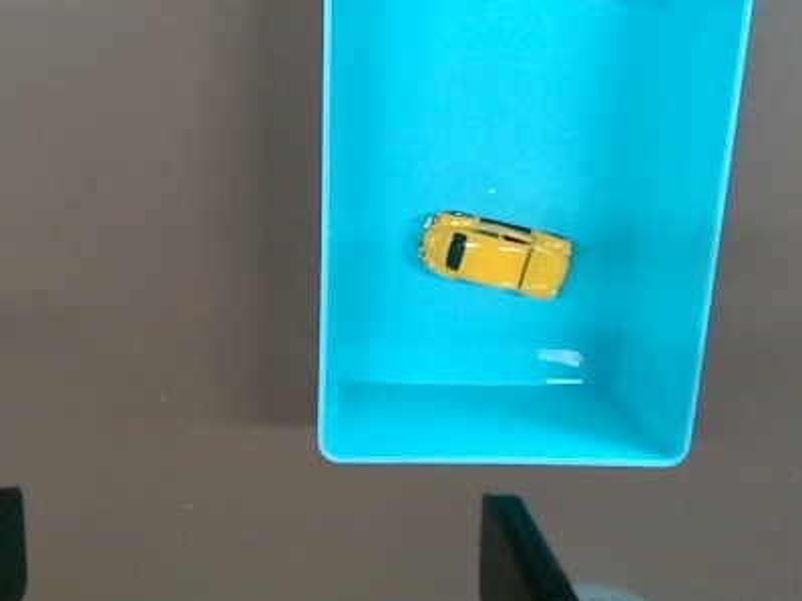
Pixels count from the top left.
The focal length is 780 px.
the car at pixel (495, 254) z-depth: 53.2 cm
distance from camera to the bin at pixel (523, 439): 50.9 cm
the car at pixel (495, 254) longest visible dimension: 10.3 cm
